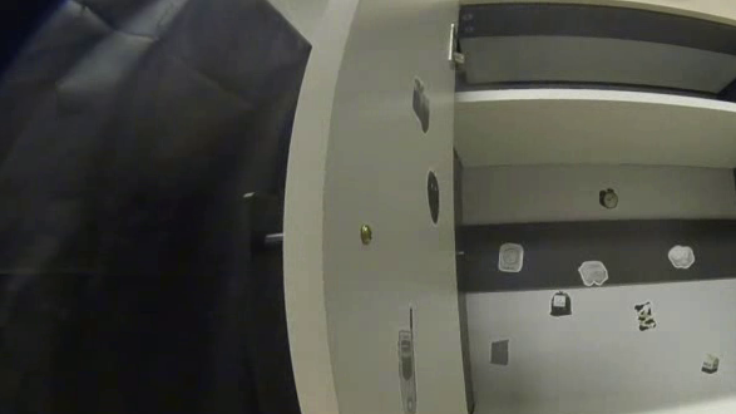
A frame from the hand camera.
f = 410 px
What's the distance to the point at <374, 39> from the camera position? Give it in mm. Roughly 186 millimeters.
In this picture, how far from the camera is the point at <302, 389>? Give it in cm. Roughly 12.5 centimeters.
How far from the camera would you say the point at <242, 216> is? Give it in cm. Roughly 83.4 centimeters.
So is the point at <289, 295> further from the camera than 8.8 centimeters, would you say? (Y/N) Y.
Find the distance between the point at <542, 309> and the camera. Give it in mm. Roughly 571 millimeters.
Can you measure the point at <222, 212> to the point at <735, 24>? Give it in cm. Roughly 93.8 centimeters.
